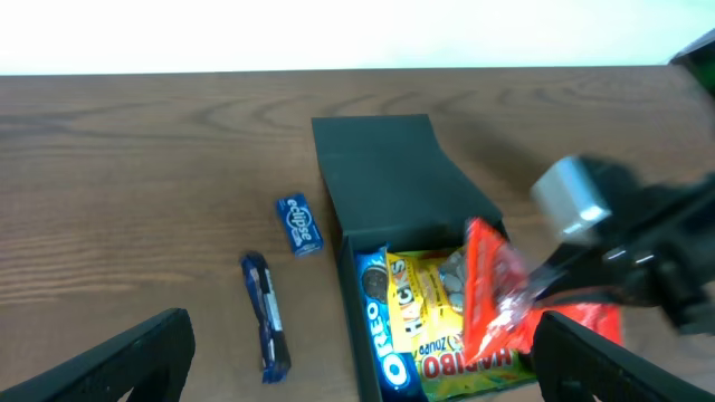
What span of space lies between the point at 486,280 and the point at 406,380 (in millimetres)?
171

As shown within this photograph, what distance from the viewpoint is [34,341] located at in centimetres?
36.8

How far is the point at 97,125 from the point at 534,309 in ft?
1.917

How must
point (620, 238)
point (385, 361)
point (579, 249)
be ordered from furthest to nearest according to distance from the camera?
point (385, 361) > point (579, 249) > point (620, 238)

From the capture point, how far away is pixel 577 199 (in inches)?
7.43

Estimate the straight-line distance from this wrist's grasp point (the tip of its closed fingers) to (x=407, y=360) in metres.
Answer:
0.322

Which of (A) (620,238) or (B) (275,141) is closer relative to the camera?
(A) (620,238)

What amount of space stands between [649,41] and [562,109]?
1.022 ft

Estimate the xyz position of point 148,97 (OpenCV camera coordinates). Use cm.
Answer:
(-32.2, -15.7, 54.4)

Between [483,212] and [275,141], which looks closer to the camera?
[483,212]

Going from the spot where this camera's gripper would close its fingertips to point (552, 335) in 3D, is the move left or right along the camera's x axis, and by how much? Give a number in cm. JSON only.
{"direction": "right", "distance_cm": 4.7}

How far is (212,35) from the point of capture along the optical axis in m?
0.557

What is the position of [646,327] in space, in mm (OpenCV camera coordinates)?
(392, 173, 493)

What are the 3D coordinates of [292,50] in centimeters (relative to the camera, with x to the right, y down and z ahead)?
(-11.6, -25.5, 61.1)

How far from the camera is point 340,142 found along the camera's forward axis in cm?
56.1

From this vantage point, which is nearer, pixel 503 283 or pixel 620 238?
pixel 620 238

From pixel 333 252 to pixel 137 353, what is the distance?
1.310 feet

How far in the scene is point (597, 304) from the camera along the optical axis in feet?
0.901

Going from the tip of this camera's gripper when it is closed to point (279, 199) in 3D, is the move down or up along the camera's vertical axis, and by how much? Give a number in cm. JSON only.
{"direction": "up", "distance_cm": 3.7}

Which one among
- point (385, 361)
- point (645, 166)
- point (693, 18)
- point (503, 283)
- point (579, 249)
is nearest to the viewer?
point (579, 249)

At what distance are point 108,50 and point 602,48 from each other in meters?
0.934

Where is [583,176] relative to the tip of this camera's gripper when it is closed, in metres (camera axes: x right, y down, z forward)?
(0.119, -0.047, 0.096)

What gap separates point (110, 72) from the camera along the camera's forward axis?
0.562m

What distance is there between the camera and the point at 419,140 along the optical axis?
0.592 meters

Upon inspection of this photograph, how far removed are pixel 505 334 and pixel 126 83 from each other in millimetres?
614

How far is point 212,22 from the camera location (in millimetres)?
541

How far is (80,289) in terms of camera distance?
398 millimetres
